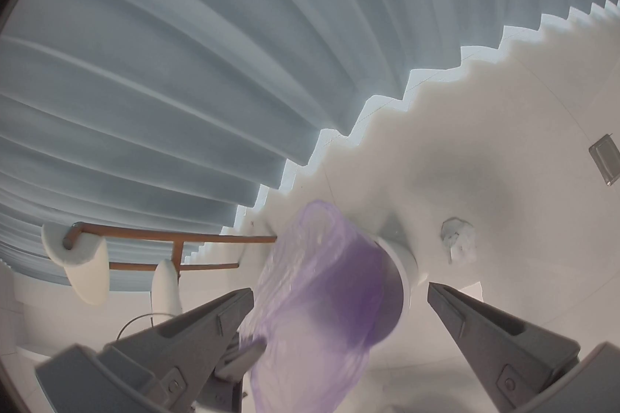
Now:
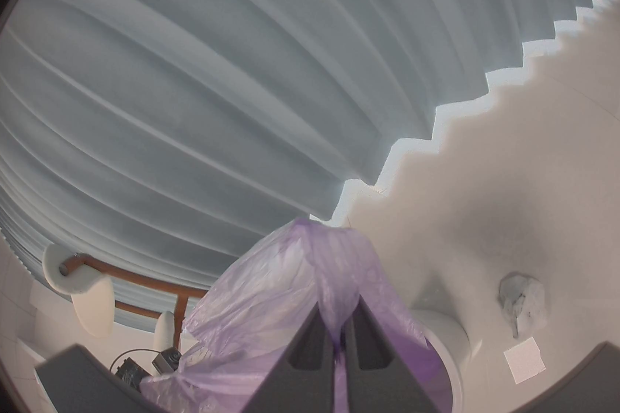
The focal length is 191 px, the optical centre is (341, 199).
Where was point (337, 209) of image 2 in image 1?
[313, 155]
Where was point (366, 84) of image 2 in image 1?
[350, 46]
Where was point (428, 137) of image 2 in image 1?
[399, 97]
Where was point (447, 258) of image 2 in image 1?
[404, 201]
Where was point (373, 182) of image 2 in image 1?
[347, 133]
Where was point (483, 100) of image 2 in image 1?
[455, 71]
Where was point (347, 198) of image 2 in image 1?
[322, 145]
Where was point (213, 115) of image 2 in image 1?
[200, 68]
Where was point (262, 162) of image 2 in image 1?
[246, 112]
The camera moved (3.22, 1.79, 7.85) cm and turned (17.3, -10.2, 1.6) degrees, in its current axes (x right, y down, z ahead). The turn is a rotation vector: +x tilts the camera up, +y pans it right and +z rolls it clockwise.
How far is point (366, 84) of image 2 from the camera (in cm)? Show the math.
Match in image 1: (350, 46)
Lens distortion: too large to triangulate
Estimated depth ≈ 39.1 cm
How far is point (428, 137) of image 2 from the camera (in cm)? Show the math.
Match in image 1: (399, 97)
Lens distortion: too large to triangulate
Estimated depth ≈ 51.2 cm
